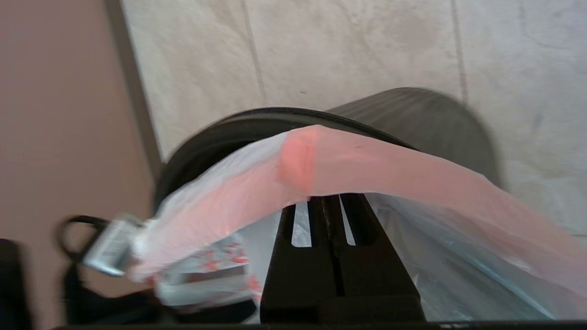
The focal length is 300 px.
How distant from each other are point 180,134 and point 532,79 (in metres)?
0.642

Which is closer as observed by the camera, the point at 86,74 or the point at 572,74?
the point at 572,74

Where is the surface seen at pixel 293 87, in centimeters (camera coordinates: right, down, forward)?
(-0.1, -13.7, 51.8)

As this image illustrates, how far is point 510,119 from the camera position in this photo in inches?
14.96

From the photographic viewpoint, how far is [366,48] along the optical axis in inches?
17.52

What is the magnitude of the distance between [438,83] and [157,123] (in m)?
0.614

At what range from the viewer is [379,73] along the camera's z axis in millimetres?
444

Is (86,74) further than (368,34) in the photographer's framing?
Yes

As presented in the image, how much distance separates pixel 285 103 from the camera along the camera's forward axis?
53.5cm

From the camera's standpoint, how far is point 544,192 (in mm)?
379

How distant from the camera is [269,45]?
0.525m

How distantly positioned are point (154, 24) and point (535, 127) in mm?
724

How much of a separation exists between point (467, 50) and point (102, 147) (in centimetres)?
71.6

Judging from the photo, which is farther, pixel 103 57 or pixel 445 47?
pixel 103 57

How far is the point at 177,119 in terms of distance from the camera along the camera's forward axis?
2.215ft

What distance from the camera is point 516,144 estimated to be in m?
0.383

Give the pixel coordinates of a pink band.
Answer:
(376, 169)

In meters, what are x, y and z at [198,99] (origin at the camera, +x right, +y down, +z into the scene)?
(-0.204, -0.143, 0.634)
